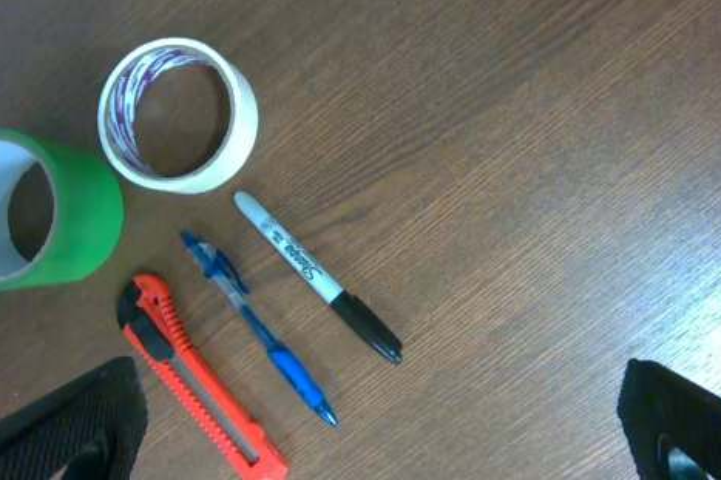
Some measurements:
**Cutting the print down the middle and keeping only the left piece, would you still have most of the white tape roll?**
yes

**If the left half of the photo were blacked out, could you still see the white tape roll?**
no

